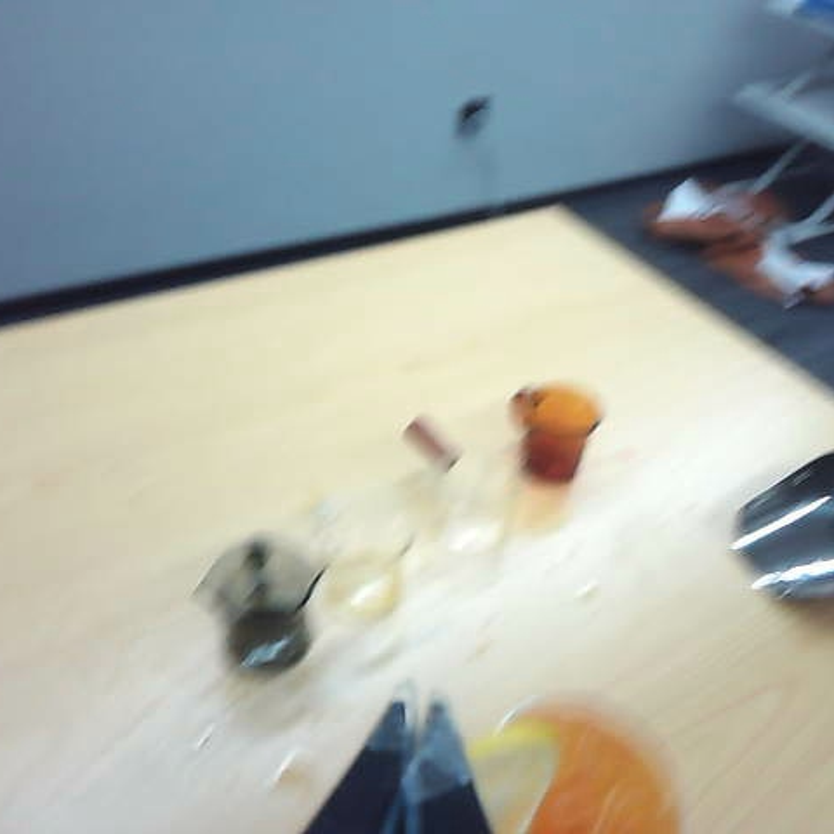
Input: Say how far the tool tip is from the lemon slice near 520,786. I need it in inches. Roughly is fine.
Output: 6 inches
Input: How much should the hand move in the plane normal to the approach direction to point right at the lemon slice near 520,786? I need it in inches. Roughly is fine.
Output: right by 1 inch / down by 5 inches
